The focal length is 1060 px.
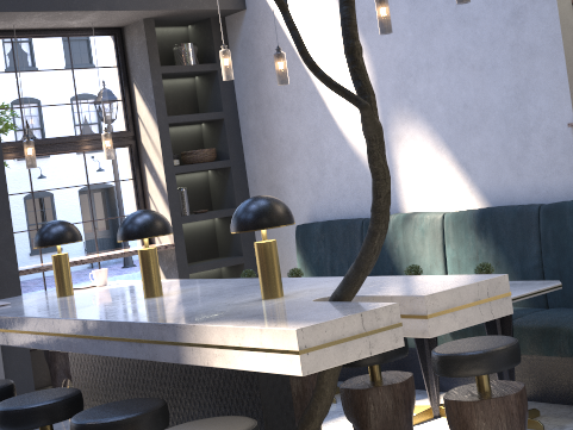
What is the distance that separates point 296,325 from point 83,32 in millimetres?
6124

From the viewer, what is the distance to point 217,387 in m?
4.64

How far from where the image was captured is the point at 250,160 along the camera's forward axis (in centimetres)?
933

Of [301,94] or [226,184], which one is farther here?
[226,184]

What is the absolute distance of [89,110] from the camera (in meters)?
9.04

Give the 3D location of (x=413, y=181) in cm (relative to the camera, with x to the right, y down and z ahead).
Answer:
(93, -24, 764)

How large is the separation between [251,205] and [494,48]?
3155mm

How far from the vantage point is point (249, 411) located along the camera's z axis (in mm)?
4452

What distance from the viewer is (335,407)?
6944 mm

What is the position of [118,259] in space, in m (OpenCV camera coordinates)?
(-1.40, 0.36, 9.13)

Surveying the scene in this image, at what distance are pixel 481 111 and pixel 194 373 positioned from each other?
3.12 meters

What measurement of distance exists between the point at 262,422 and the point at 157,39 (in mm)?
5672

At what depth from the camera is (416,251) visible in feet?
24.4

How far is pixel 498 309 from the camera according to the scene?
12.8 feet

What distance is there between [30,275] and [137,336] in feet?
15.3

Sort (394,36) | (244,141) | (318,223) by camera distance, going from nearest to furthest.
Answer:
1. (394,36)
2. (318,223)
3. (244,141)

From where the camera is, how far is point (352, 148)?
816 centimetres

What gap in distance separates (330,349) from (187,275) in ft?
18.6

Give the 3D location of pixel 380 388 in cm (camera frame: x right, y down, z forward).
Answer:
(42, 78, 478)

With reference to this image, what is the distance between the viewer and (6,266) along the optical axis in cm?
780

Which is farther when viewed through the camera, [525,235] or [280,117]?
[280,117]

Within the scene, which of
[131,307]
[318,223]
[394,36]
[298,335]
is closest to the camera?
[298,335]

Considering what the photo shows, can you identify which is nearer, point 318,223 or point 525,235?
point 525,235
